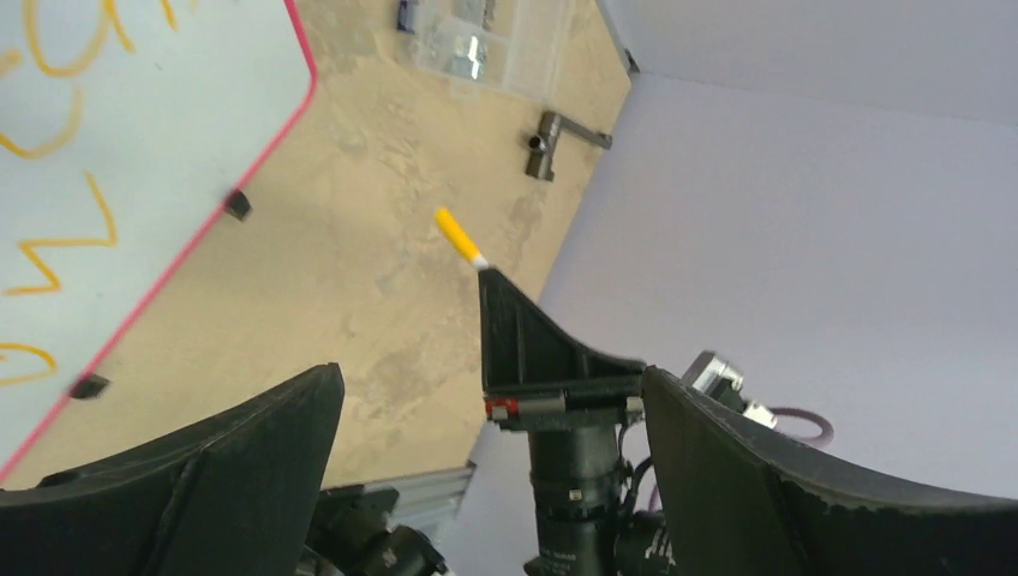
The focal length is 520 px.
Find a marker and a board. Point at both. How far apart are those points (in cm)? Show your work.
Marker: pixel (459, 235), depth ≈ 35.1 cm
Board: pixel (156, 132), depth ≈ 25.8 cm
Difference across the image ≈ 15.0 cm
Depth difference = 35.1 − 25.8 = 9.3 cm
Total distance = √(difference across the image² + depth difference²) = √(15.0² + 9.3²) = 17.6 cm
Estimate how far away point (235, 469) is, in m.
0.091
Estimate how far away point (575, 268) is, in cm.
86.9
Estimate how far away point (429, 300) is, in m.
0.628
